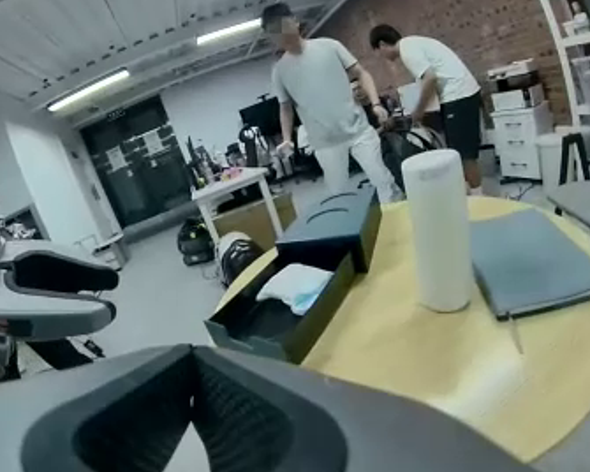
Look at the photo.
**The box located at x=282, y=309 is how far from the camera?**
1.3 ft

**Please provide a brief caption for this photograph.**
Two people working in a cluttered workshop

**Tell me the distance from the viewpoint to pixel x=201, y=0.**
8.0 ft

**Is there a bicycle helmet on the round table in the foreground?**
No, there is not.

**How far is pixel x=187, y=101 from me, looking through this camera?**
13.2 ft

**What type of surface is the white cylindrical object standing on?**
A round wooden tabletop

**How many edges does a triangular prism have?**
Nine edges

